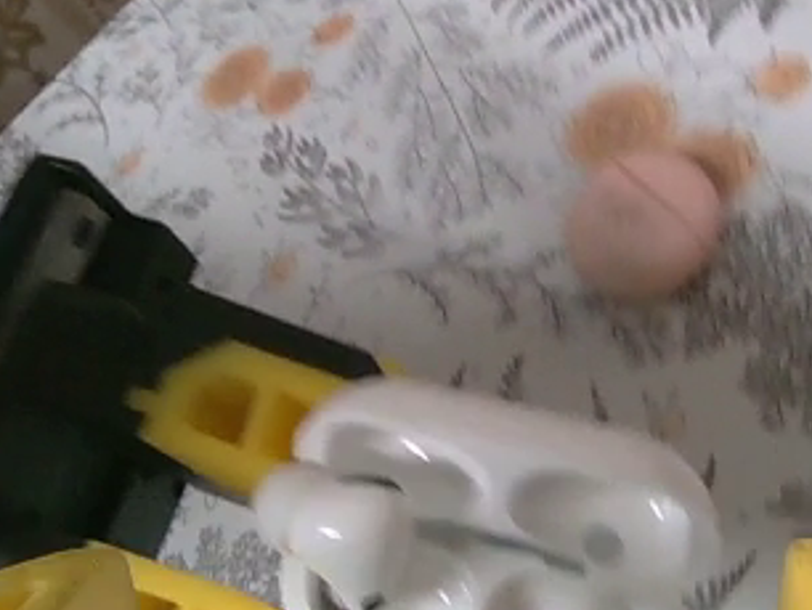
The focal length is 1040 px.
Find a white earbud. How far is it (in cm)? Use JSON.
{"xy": [346, 529], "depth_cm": 13.8}
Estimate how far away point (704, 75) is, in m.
0.361
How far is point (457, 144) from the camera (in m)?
0.400
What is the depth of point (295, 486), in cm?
14.5
